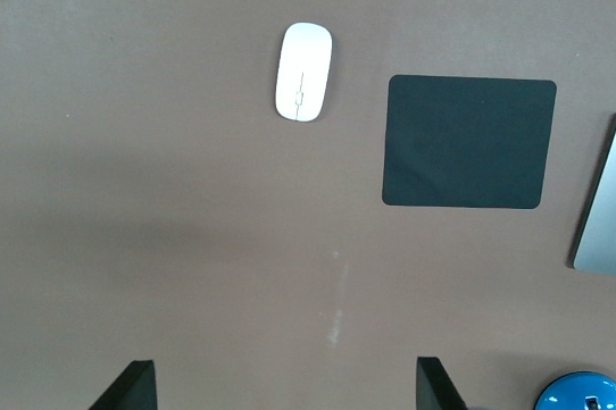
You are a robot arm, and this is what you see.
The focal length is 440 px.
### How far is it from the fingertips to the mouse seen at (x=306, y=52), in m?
0.418 metres.

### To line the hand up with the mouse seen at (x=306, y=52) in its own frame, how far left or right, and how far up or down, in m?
Left 0.002 metres, then up 0.202 metres.

